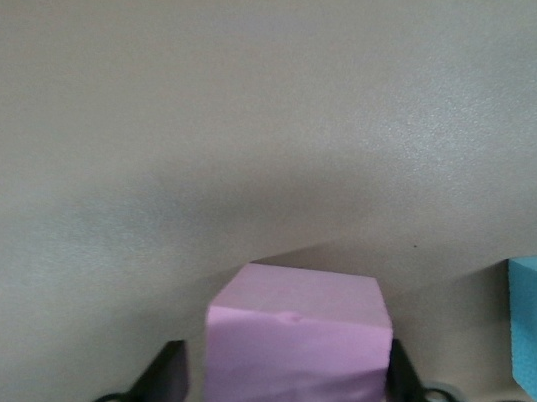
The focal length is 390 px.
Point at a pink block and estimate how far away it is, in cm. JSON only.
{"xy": [298, 346], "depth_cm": 12.8}
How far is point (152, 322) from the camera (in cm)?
19.4
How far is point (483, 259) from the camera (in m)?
0.18
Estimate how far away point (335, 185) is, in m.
0.18
